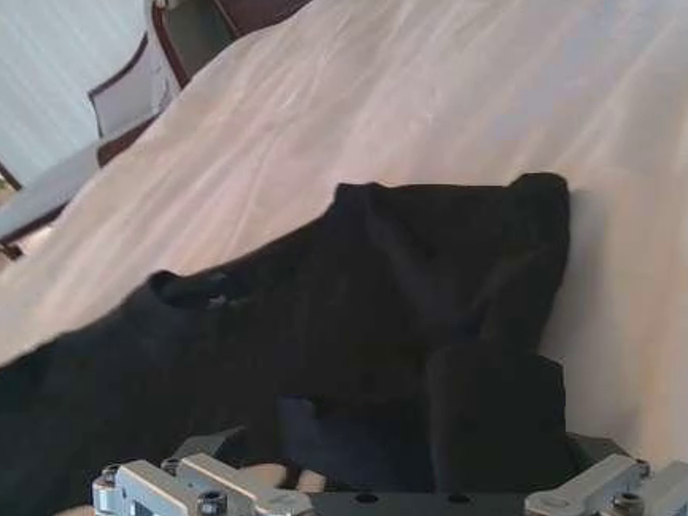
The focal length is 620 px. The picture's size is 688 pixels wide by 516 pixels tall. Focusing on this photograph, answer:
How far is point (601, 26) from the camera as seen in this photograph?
47.9 centimetres

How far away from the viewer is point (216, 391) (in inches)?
13.63

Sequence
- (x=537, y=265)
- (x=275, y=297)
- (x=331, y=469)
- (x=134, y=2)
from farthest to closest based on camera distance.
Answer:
(x=134, y=2) → (x=275, y=297) → (x=537, y=265) → (x=331, y=469)

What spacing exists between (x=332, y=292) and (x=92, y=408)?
17.5 cm

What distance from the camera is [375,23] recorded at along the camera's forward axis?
35.42 inches

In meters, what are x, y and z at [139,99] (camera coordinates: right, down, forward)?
(-1.168, -0.903, 3.659)

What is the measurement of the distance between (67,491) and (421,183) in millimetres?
285

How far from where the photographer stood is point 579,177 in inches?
13.33

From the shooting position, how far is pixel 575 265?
284 millimetres

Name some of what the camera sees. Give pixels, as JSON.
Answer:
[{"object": "doubled sleeve", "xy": [493, 388]}]

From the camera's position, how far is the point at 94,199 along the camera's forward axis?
35.61 inches

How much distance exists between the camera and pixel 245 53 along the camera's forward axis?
142.9cm

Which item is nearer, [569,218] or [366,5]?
[569,218]

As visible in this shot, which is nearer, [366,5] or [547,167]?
[547,167]

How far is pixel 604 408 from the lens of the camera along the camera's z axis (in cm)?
22.0

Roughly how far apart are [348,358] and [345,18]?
2.762 ft

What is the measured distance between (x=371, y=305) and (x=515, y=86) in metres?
0.23

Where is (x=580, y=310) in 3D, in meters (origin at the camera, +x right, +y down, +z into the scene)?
(0.101, 0.023, 0.262)
